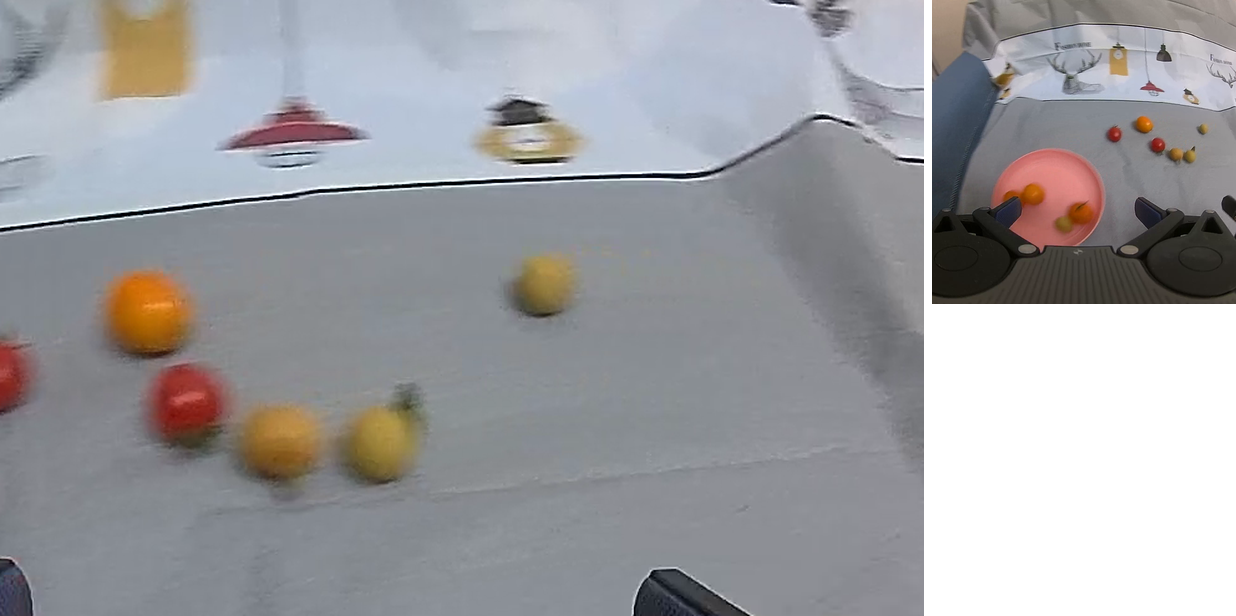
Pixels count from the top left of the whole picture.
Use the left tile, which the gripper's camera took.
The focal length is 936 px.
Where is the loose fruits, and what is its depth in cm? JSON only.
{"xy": [281, 442], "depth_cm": 34.8}
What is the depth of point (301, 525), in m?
0.336
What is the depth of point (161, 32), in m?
0.603
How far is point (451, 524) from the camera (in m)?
0.330
